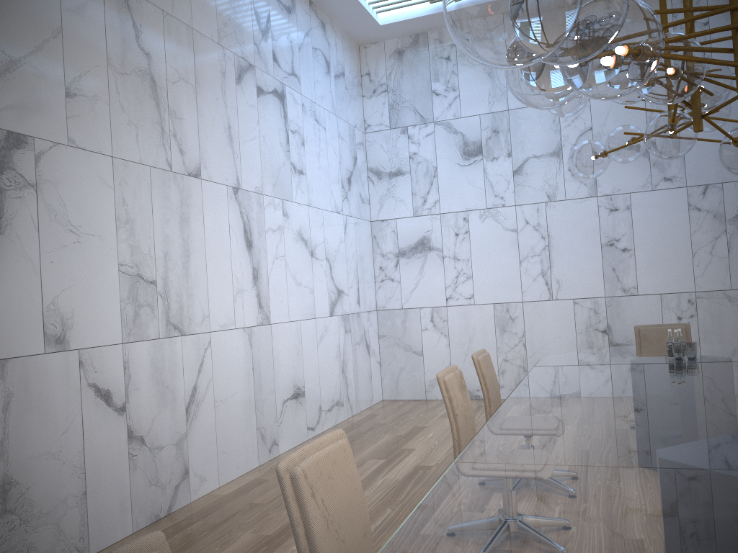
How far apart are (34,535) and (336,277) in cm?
463

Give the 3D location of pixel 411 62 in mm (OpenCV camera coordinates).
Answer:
(588, -2941, 8767)

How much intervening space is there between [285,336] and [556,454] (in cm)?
431

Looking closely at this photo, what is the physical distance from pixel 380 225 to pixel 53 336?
18.6ft

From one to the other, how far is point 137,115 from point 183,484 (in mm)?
2698

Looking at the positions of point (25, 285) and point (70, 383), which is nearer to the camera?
point (25, 285)

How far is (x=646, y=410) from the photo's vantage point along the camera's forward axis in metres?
3.00

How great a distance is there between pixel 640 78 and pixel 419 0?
7.14 meters

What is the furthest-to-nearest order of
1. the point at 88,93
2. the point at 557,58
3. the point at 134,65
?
1. the point at 134,65
2. the point at 88,93
3. the point at 557,58

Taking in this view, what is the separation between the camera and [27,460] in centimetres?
349

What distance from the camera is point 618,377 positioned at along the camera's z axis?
405cm

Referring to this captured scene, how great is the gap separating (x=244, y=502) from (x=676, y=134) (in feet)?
12.4

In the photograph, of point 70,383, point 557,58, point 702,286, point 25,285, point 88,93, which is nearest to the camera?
point 557,58

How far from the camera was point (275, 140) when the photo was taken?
6.47 meters

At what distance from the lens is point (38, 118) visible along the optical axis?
3728 mm

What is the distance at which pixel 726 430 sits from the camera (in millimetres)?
2516

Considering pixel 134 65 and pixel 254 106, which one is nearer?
pixel 134 65

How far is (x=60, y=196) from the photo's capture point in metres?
3.84

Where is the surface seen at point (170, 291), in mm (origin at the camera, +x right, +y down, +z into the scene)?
(-1473, 115, 4740)

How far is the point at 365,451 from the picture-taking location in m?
6.00

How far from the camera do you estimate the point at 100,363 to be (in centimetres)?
404

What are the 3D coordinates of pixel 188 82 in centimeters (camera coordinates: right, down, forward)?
(-145, -156, 514)

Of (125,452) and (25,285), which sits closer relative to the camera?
(25,285)
